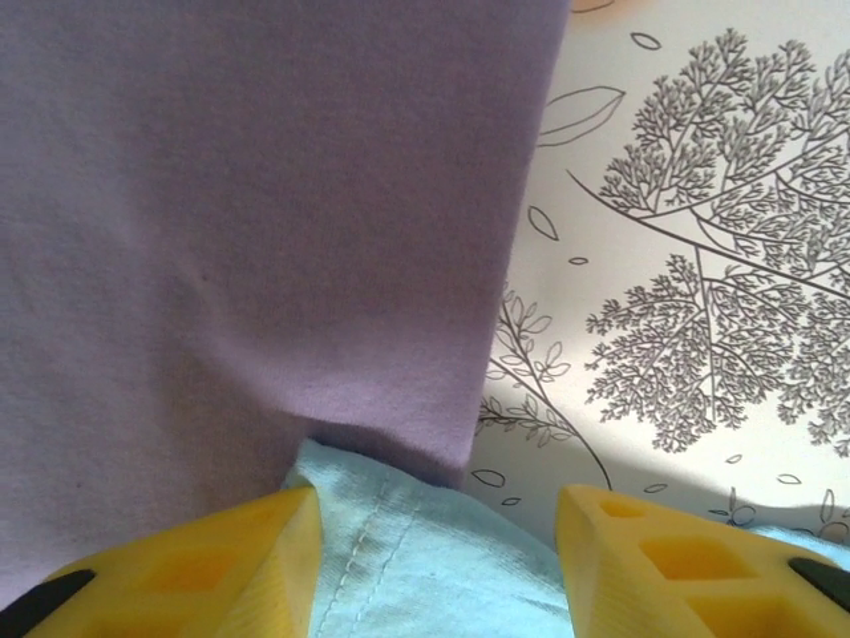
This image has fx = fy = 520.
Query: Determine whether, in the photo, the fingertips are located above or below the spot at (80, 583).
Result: above
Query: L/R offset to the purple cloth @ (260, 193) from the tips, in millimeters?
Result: 26mm left
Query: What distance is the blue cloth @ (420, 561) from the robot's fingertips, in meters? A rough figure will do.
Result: 0.01m
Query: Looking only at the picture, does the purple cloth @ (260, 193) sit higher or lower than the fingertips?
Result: higher
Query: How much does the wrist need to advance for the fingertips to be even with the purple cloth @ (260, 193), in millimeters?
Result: 5mm
